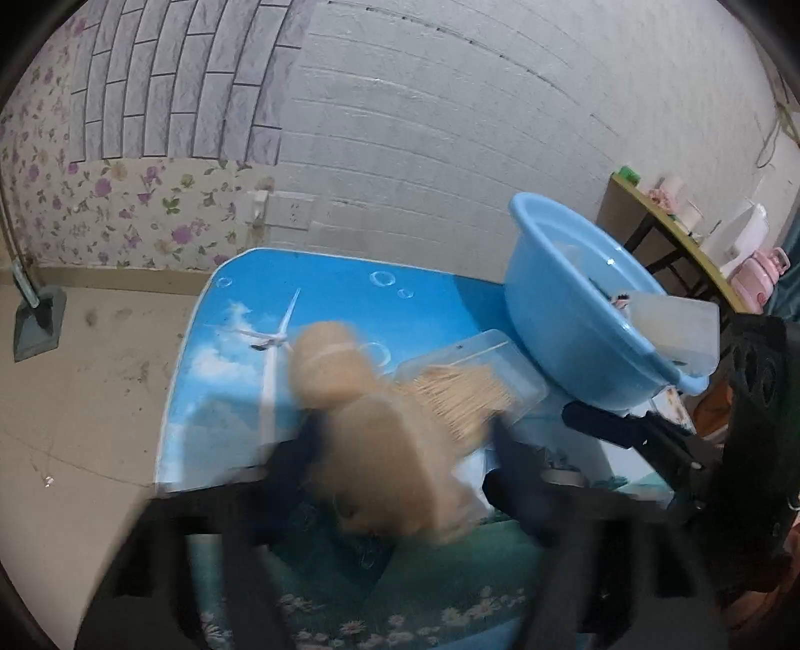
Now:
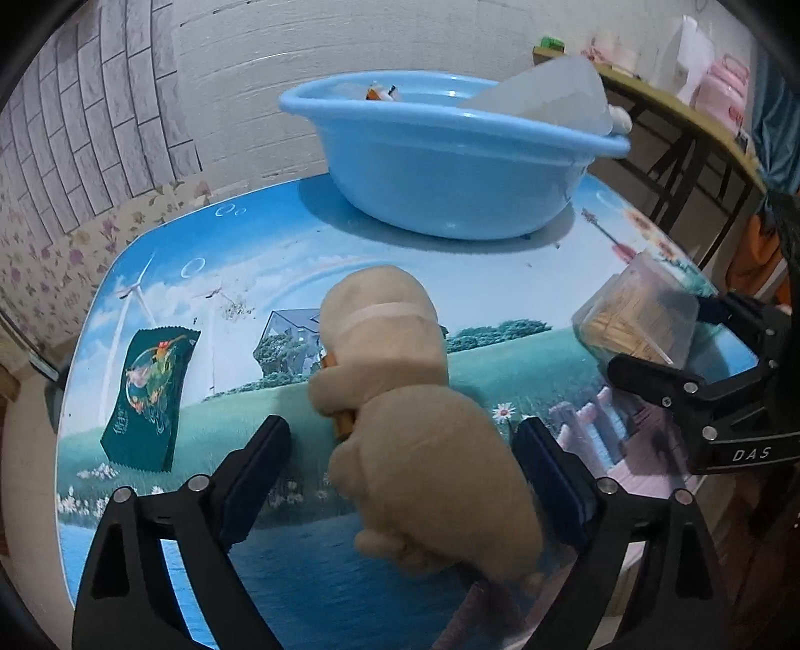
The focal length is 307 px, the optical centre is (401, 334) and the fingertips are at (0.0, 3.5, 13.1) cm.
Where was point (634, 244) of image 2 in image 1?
[664, 412]
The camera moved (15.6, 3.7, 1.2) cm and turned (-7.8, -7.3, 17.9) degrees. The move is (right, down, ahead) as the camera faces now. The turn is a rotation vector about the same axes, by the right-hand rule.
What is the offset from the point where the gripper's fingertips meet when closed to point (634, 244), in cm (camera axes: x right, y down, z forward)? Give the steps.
Same point in image 1: (664, 412)
Lens distortion: too large to triangulate
Depth ≈ 22.2 cm
Right of the camera ≈ 22.3 cm
Down from the camera ≈ -8.6 cm
Offset = (right, down, depth) − fingertips = (22.3, -8.6, 22.2) − (0.0, 3.5, 13.1) = (22.3, -12.1, 9.1) cm
Between the fingers? no
